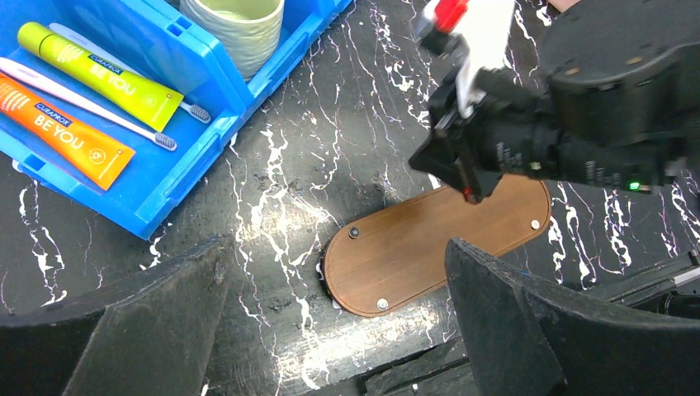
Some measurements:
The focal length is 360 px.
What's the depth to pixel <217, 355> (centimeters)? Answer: 34 cm
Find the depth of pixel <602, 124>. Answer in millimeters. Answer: 170 mm
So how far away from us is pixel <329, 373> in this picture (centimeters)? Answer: 36 cm
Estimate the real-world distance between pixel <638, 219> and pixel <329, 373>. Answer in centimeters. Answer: 50 cm
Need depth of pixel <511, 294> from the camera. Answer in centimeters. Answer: 9 cm
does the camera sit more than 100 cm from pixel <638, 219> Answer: no
